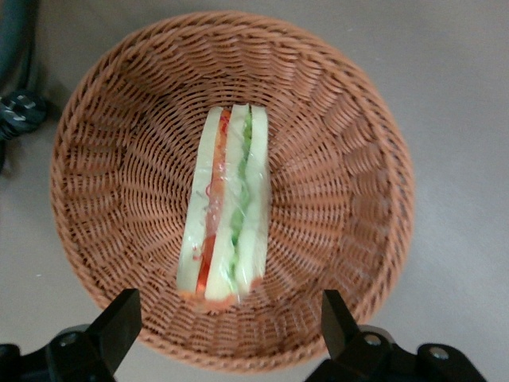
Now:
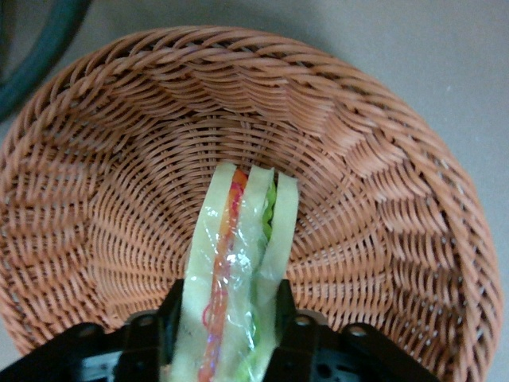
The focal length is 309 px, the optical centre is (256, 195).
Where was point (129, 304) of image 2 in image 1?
[160, 246]
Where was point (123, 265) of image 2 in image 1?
[151, 213]
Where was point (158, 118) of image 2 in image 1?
[159, 94]
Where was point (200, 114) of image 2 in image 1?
[188, 85]
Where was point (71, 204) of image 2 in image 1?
[107, 173]
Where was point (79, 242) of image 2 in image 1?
[116, 205]
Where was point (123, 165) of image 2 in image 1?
[139, 135]
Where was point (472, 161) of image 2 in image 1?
[379, 74]
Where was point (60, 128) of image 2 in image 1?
[94, 108]
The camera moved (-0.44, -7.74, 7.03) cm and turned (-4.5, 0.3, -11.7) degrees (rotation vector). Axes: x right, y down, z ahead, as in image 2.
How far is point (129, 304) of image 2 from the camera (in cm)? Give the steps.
Same point in image 1: (160, 246)
Lens distortion: small
Without the rotation = (160, 246) rotated by (4.5, -0.3, 11.7) degrees = (153, 201)
Disparity in y = 201 - 304 = -103 px
Pixels from centre = 201 - 195 = 6 px
Depth = (focal length * move down - pixels from centre * move ahead) / disparity = (309 * (-7.74) - 6 * 7.03) / (-103) = (-2391.66 - 42.18) / (-103) = -2433.84 / (-103) = 23.6 cm
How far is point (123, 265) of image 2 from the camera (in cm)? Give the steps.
Same point in image 1: (151, 213)
Lens distortion: small
Without the rotation = (151, 213) rotated by (4.5, -0.3, 11.7) degrees = (150, 167)
Disparity in y = 167 - 265 = -98 px
Pixels from centre = 167 - 195 = -28 px
Depth = (focal length * move down - pixels from centre * move ahead) / disparity = (309 * (-7.74) - (-28) * 7.03) / (-98) = (-2391.66 - (-196.84)) / (-98) = -2194.82 / (-98) = 22.4 cm
